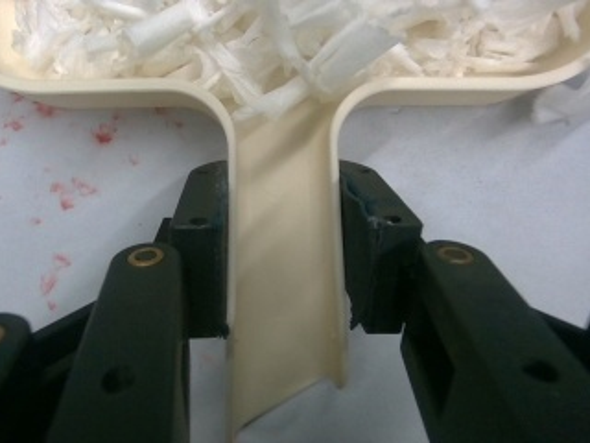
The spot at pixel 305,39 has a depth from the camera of 94mm.
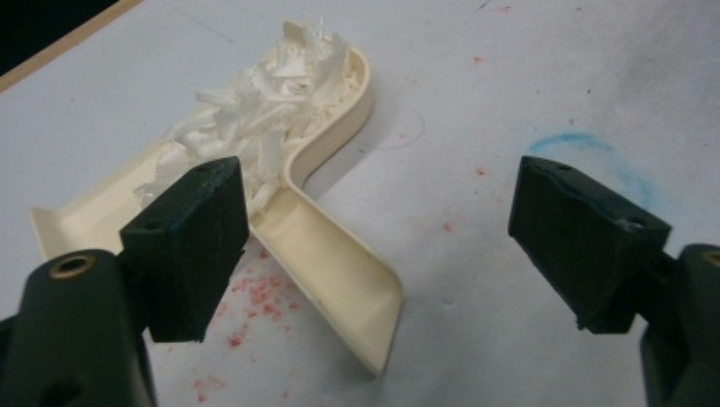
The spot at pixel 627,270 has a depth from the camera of 68mm.
